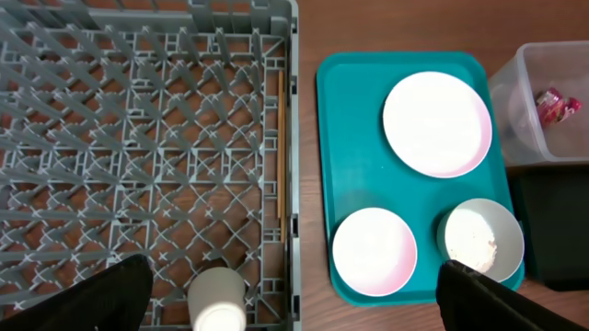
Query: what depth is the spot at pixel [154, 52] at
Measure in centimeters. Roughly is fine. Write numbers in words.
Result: forty-nine centimetres
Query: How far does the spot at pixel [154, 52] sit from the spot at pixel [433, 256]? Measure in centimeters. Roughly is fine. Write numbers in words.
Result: fifty-six centimetres
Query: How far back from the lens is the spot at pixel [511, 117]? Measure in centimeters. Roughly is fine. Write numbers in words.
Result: forty-seven centimetres
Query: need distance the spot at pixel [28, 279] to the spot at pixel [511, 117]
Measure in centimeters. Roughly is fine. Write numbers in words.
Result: seventy-five centimetres
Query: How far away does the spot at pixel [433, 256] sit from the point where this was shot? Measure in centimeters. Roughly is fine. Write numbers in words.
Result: forty-six centimetres
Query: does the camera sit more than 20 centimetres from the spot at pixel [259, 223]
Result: yes
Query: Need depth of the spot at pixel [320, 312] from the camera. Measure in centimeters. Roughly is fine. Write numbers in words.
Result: forty-four centimetres
